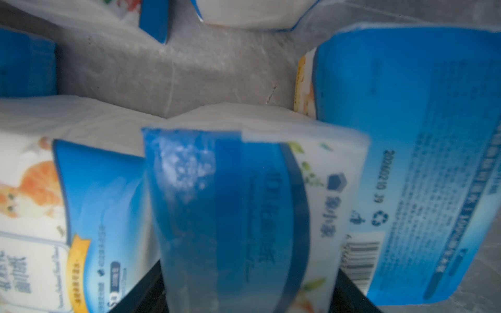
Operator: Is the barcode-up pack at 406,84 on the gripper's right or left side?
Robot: Right
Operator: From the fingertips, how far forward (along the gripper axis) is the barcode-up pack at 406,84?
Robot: 0.6 cm
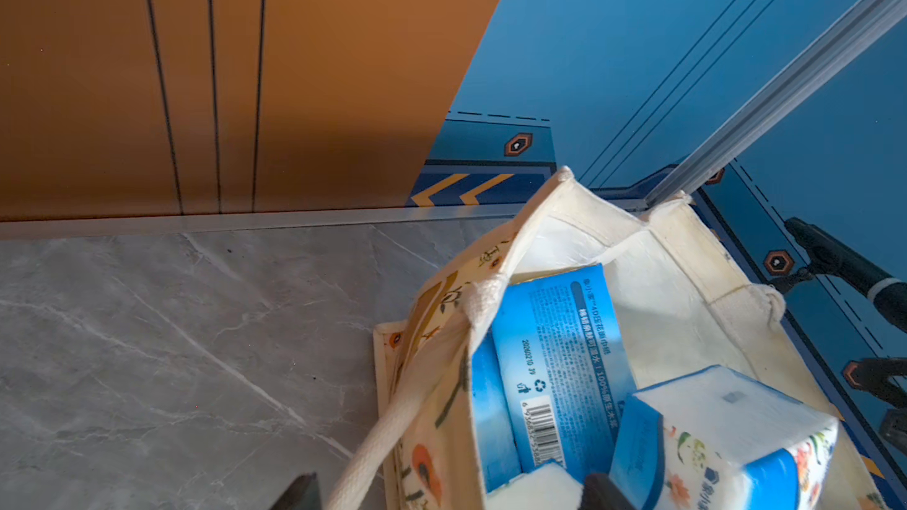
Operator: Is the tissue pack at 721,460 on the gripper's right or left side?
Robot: Right
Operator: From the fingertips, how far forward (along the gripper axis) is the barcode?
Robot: 14.9 cm
